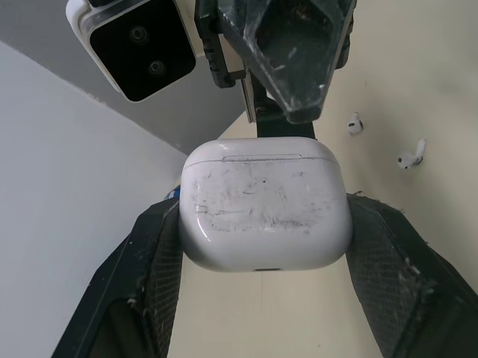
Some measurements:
Query: would the small white rounded case be more than 0.08 m across
True or false?
Result: false
Query: I'd like the distance from the camera to the small white rounded case. In m, please.
Result: 0.084 m
